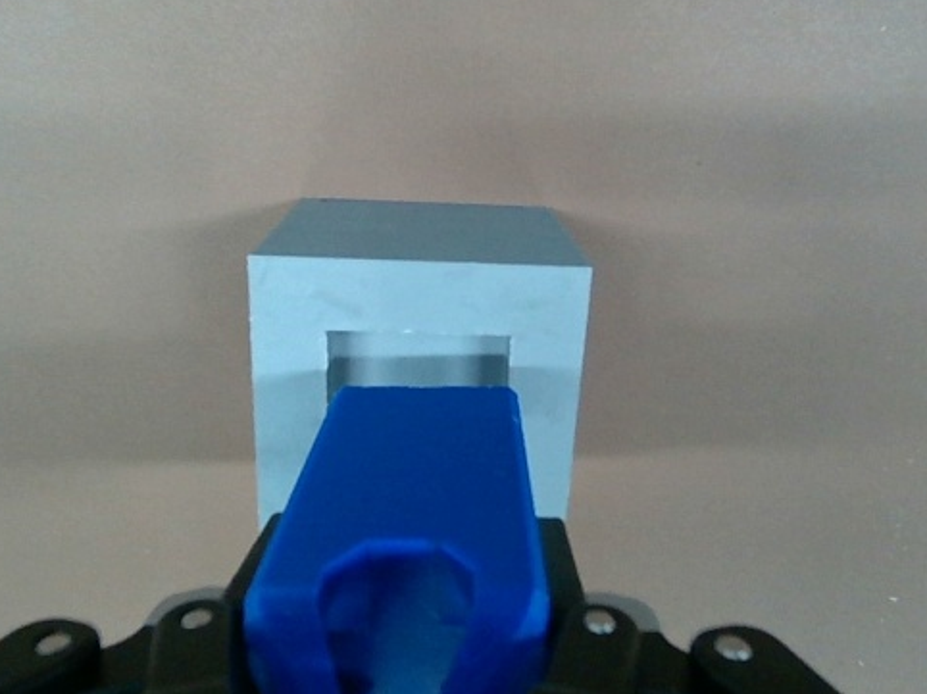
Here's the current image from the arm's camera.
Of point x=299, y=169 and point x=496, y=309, point x=299, y=169 is lower.
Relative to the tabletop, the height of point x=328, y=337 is 3.0 inches.
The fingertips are 5.3 inches off the tabletop.
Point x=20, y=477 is 0.0 inches above the tabletop.
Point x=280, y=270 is 3.1 inches above the tabletop.
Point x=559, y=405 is 3.1 inches above the tabletop.
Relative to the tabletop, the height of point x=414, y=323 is 3.1 inches.
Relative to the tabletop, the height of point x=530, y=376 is 3.1 inches.
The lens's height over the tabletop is 10.5 inches.
